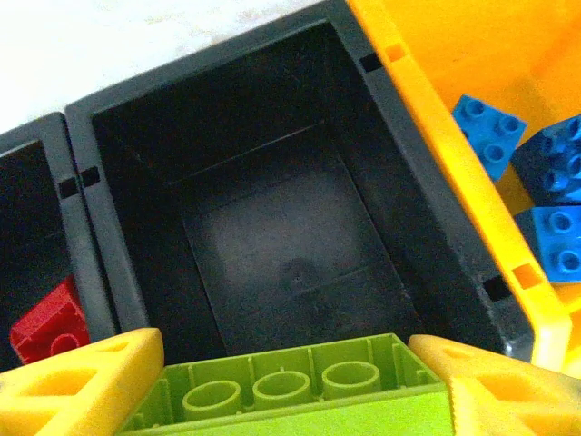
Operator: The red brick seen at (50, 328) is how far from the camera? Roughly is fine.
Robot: 16 cm
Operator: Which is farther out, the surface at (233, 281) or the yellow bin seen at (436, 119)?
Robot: the surface at (233, 281)
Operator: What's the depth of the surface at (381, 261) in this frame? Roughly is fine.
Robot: 19 cm
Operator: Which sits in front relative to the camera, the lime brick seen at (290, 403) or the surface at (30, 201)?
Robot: the lime brick seen at (290, 403)
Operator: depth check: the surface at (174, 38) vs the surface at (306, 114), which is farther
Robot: the surface at (174, 38)
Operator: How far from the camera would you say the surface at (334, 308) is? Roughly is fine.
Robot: 18 cm
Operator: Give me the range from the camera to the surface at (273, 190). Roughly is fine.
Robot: 20 cm
